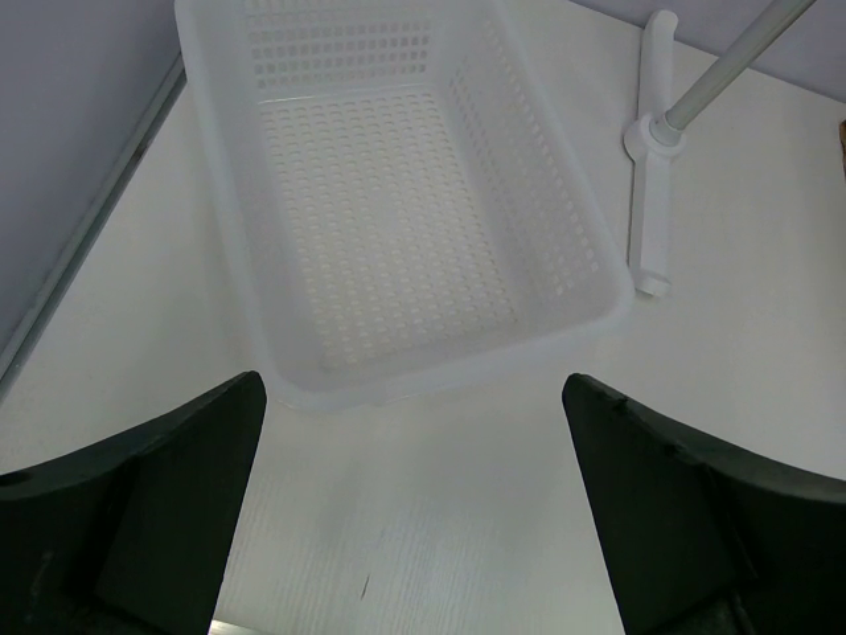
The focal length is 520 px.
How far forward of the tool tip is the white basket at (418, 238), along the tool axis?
0.270 m
